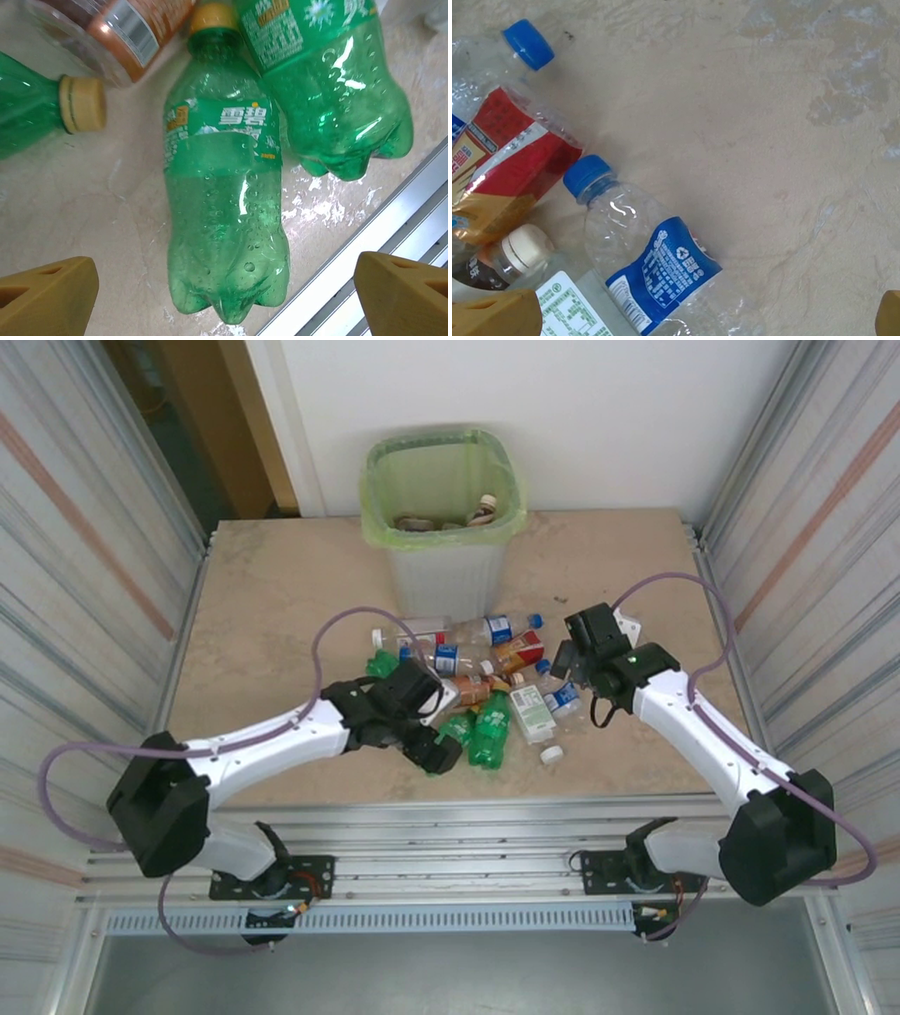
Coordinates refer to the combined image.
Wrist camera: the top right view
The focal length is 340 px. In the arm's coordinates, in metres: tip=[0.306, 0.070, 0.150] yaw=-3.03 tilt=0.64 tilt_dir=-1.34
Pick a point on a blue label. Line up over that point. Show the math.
Blue label: at (665, 281)
Spot straight below the gripper: (726, 271)
Error right in the image ≈ -0.033 m
Error up in the image ≈ -0.003 m
Image right, in the arm's axes = (cos(yaw), sin(yaw)) = (cos(-3.03), sin(-3.03)) = (-0.994, -0.111)
Image up, in the arm's axes = (-sin(yaw), cos(yaw)) = (0.111, -0.994)
Move = error right * image right + error up * image up = -0.033 * (-0.994, -0.111) + (-0.003) * (0.111, -0.994) = (0.032, 0.007) m
Target = tip + move = (0.306, 0.070) + (0.032, 0.007) = (0.338, 0.077) m
Length of the move = sqrt(0.032^2 + 0.007^2) = 0.033 m
Already lined up (within 0.02 m)? 0.033 >= 0.02, so no
